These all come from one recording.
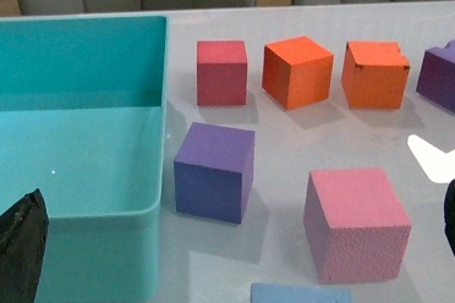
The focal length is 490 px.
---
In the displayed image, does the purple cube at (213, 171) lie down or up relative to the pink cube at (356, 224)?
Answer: up
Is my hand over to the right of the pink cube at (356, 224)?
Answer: No.
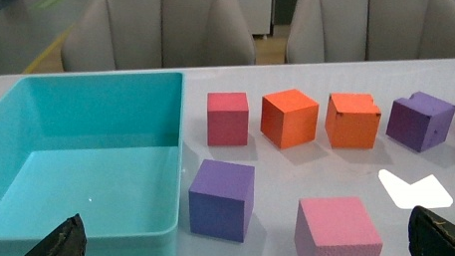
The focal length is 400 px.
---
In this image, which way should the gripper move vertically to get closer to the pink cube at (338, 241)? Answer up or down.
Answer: down
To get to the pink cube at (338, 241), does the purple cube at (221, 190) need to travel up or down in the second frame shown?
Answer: down
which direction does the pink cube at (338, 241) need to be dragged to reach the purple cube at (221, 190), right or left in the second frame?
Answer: left
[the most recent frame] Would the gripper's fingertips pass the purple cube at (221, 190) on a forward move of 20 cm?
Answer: No.
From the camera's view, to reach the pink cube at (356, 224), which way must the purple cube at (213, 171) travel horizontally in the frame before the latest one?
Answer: right
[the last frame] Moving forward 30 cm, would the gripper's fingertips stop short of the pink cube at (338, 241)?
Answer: No.
